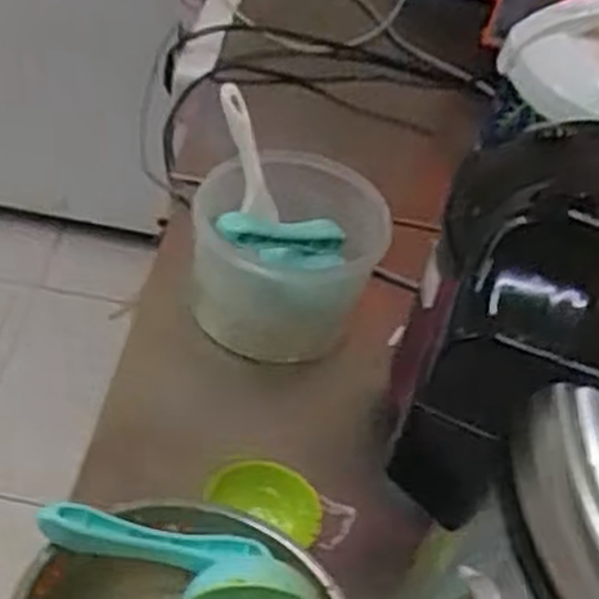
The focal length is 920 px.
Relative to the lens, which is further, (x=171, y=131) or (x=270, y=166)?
(x=171, y=131)

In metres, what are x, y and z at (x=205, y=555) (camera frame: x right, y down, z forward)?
(-0.064, 0.178, 0.618)

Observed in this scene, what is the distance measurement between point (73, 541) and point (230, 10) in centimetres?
103.7

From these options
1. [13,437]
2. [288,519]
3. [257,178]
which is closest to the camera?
[288,519]

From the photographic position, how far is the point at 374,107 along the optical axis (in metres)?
1.33

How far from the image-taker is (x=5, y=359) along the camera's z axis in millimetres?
2007

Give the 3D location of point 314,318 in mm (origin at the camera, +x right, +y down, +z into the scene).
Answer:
(12, 19, 858)

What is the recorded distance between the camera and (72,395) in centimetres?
191.7

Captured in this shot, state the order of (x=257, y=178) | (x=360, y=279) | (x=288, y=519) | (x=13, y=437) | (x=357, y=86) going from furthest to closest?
1. (x=13, y=437)
2. (x=357, y=86)
3. (x=257, y=178)
4. (x=360, y=279)
5. (x=288, y=519)

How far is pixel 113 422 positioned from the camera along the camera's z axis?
1.14m

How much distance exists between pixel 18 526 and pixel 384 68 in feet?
3.31

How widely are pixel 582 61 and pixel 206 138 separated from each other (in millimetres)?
587

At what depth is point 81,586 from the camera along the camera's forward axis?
64.5 cm

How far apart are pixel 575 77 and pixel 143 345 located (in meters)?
0.51

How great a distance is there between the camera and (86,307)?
210.1cm

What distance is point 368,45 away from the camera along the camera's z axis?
1419mm

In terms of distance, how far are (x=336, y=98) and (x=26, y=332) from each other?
41.26 inches

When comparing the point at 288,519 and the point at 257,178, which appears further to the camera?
the point at 257,178

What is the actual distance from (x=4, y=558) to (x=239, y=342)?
984 millimetres

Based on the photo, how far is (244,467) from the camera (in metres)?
0.73

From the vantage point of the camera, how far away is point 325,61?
1.38 m

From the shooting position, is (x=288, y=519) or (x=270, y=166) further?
(x=270, y=166)

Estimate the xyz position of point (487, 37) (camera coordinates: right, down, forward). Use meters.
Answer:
(0.233, -0.325, 1.316)
